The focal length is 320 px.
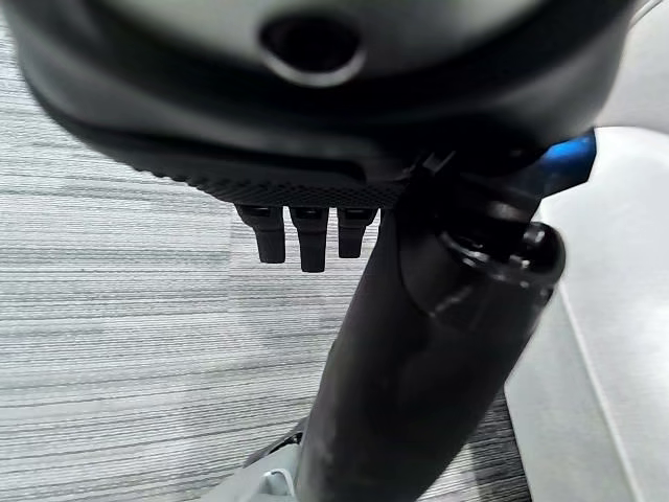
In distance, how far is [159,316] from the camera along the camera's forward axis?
53.6 centimetres

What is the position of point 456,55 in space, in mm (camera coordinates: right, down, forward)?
(15, -29, 45)

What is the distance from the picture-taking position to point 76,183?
1.961ft

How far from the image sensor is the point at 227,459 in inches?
18.77

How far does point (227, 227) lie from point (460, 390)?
616mm

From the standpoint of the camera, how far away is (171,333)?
52.9cm

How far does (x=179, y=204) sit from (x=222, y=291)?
198 millimetres

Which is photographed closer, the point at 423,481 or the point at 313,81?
the point at 313,81

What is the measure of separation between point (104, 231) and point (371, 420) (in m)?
0.675

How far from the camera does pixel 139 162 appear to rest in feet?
0.204

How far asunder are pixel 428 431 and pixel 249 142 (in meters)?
0.073

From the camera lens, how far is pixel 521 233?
63mm

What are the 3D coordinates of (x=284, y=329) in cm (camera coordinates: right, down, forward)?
(-11.4, 11.9, 56.2)

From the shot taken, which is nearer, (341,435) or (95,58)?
(95,58)

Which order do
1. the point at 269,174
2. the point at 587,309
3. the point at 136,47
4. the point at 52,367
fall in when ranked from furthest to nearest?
the point at 52,367 > the point at 587,309 > the point at 269,174 > the point at 136,47

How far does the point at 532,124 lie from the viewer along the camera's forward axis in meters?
0.056

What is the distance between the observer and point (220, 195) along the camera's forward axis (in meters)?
0.082

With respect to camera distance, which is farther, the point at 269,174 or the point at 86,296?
the point at 86,296

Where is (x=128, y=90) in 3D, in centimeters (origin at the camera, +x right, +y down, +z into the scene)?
(-3.3, -2.6, 4.7)

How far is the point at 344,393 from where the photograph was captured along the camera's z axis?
81 millimetres

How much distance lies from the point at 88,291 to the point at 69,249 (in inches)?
3.53

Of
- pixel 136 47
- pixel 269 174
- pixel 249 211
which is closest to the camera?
pixel 136 47
